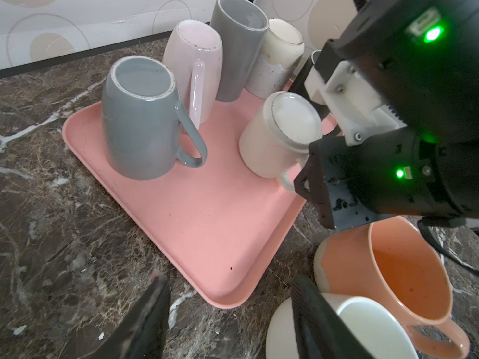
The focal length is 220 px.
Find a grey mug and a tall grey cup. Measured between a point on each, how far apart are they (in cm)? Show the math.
Grey mug: pixel (144, 112), depth ≈ 18.5 cm
Tall grey cup: pixel (239, 21), depth ≈ 28.7 cm
Gap in the image plane ≈ 15.8 cm
Depth gap = 28.7 − 18.5 = 10.2 cm
Total distance = √(gap in the image plane² + depth gap²) = √(15.8² + 10.2²) = 18.8 cm
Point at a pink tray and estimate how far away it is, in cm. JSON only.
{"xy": [217, 216], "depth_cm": 25.7}
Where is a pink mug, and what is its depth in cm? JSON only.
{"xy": [193, 51], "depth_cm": 23.9}
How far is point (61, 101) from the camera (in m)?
0.268
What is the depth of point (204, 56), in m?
0.243
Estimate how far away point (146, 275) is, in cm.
20.7
